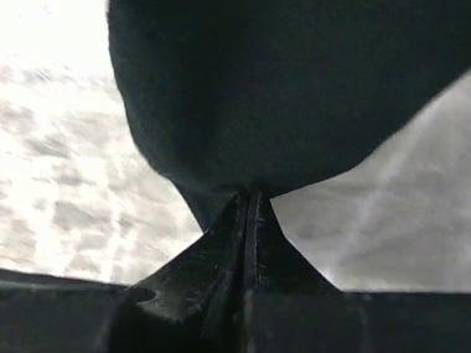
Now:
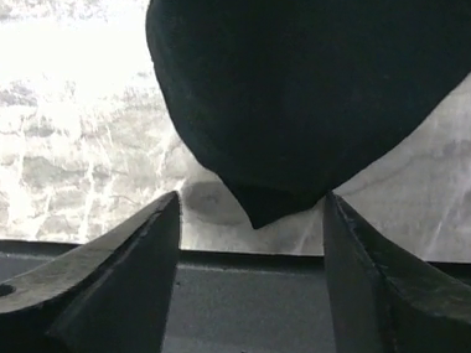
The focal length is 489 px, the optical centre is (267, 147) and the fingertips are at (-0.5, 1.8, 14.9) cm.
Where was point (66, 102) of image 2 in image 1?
[95, 156]
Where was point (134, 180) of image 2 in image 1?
[156, 229]
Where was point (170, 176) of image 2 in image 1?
[189, 228]
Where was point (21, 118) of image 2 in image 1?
[53, 167]
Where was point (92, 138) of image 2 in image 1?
[118, 190]
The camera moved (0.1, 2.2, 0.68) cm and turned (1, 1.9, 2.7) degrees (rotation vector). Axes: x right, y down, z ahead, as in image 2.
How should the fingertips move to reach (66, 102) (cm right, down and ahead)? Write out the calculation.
Match in image 1: (95, 156)
Lens distortion: small
With the camera's turn undone = (95, 156) rotated by (-1, -1.9, -2.7) degrees = (77, 173)
Disparity in y = 173 − 102 = 71 px
Pixels from centre = 173 − 147 = 26 px
Depth = (focal length × move down − pixels from centre × move ahead) ÷ disparity = (489 × 2.2 − 26 × 0.68) ÷ 71 = (1075.8 − 17.68) ÷ 71 = 1058.12 ÷ 71 = 14.9 cm
Right of the camera = (x − centre x) × depth ÷ focal length = (66 − 267) × 14.9 ÷ 489 = -6.1 cm
Down from the camera = (y − centre y) × depth ÷ focal length = (102 − 147) × 14.9 ÷ 489 = -1.4 cm
From the fingertips = (right, down, depth) − fingertips = (-6.1, -1.4, 14.9) − (-0.5, 1.8, 14.9) = (-5.6, -3.2, 0.0) cm
Would the fingertips close on that exact spot? no
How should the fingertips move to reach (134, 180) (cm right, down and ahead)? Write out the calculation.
Match in image 1: (156, 229)
Lens distortion: small
With the camera's turn undone = (156, 229) rotated by (-1, -1.9, -2.7) degrees = (143, 244)
Disparity in y = 244 − 180 = 64 px
Pixels from centre = 244 − 147 = 97 px
Depth = (focal length × move down − pixels from centre × move ahead) ÷ disparity = (489 × 2.2 − 97 × 0.68) ÷ 64 = (1075.8 − 65.96) ÷ 64 = 1009.84 ÷ 64 = 15.8 cm
Right of the camera = (x − centre x) × depth ÷ focal length = (134 − 267) × 15.8 ÷ 489 = -4.3 cm
Down from the camera = (y − centre y) × depth ÷ focal length = (180 − 147) × 15.8 ÷ 489 = 1.1 cm
From the fingertips = (right, down, depth) − fingertips = (-4.3, 1.1, 15.8) − (-0.5, 1.8, 14.9) = (-3.8, -0.7, 0.9) cm
Would the fingertips close on that exact spot? maybe
